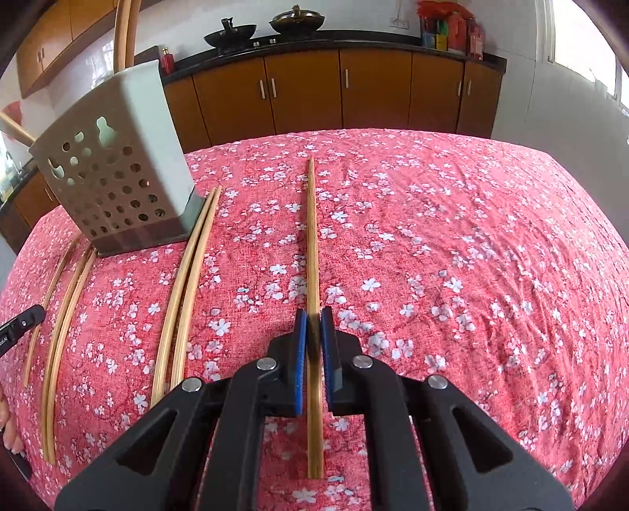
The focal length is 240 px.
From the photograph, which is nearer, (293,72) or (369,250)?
(369,250)

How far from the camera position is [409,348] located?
11.9 cm

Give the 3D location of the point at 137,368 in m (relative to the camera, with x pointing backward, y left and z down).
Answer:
(-0.114, 0.115, 0.073)

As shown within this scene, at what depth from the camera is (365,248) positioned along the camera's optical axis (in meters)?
0.168

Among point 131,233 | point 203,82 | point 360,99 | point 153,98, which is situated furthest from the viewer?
point 360,99

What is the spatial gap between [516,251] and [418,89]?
1.442m

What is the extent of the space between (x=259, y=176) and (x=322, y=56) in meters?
1.177

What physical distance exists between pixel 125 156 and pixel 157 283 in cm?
9.9

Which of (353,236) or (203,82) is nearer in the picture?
(353,236)

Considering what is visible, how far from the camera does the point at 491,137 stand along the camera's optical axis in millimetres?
1329

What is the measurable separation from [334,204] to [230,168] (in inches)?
5.49

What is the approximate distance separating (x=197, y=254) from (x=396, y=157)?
0.230 meters

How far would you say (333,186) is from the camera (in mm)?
220

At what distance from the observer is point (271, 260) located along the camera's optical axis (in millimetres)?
165

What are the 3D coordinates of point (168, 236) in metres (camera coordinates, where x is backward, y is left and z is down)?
(-0.183, 0.126, -0.017)

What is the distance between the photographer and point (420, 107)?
1.194 metres

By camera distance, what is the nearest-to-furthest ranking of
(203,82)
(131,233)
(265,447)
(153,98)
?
(265,447) < (153,98) < (131,233) < (203,82)

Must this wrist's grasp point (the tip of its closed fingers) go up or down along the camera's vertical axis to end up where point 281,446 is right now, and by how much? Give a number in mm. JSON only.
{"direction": "down", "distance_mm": 56}

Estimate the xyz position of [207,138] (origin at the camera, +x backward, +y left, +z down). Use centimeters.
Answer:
(-119.8, 62.1, -68.1)

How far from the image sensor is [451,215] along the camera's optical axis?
18.6 cm

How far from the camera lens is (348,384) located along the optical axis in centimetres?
6.8

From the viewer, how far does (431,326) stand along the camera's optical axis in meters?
0.125

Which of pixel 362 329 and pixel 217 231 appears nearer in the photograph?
pixel 362 329

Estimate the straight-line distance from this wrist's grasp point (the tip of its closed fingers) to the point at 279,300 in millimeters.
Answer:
29

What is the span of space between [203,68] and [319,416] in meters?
1.423

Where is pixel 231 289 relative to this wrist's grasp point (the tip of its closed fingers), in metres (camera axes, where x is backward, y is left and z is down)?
(-0.023, 0.055, -0.015)

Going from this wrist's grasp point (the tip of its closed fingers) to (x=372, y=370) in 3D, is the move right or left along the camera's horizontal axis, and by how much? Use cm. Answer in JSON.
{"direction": "right", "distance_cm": 1.7}
